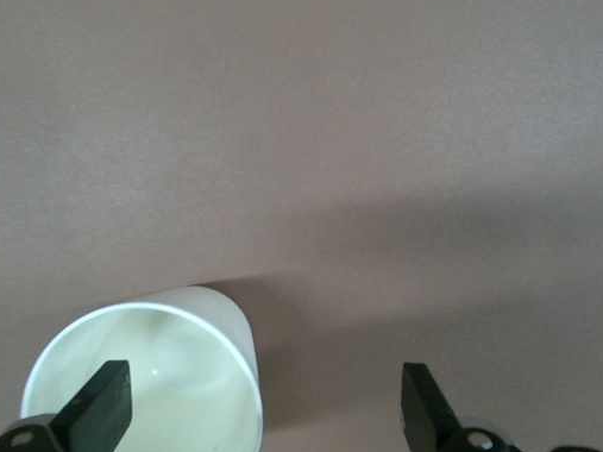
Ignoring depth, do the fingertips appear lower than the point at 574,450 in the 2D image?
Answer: no
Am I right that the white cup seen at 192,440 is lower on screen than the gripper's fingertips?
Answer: yes
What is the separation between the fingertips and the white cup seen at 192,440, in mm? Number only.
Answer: 53
